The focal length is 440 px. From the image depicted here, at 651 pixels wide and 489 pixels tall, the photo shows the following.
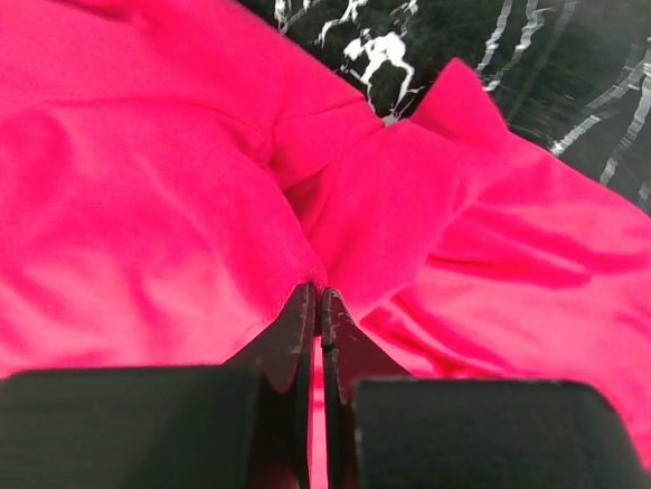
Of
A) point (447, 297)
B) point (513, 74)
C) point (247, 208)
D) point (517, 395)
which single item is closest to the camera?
point (517, 395)

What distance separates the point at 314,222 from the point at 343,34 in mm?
78

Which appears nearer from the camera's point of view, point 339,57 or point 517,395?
point 517,395

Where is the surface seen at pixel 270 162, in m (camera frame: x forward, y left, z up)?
(0.175, 0.022, 0.033)

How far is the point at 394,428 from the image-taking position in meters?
0.032

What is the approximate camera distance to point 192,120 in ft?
0.531

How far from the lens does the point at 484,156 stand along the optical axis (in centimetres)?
17.3

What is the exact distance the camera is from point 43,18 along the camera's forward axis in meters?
0.150

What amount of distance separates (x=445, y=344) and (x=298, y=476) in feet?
0.544

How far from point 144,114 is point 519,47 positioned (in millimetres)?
154

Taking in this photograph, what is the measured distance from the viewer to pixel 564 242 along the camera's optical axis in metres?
0.200

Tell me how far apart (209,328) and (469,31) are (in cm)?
16.9

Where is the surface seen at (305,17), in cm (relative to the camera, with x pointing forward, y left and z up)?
(17.5, 0.8, 9.2)

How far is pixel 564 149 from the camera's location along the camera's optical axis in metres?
0.198

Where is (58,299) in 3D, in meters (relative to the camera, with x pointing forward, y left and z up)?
(0.186, 0.115, -0.024)

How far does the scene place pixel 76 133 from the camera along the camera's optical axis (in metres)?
0.160

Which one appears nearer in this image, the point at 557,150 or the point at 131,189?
the point at 131,189

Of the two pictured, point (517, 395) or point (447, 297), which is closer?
point (517, 395)

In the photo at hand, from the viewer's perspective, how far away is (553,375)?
0.754 feet

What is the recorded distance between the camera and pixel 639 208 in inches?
8.25

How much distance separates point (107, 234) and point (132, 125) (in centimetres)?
4.7

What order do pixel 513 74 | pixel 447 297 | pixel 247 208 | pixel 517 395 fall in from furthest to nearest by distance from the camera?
pixel 447 297 → pixel 513 74 → pixel 247 208 → pixel 517 395
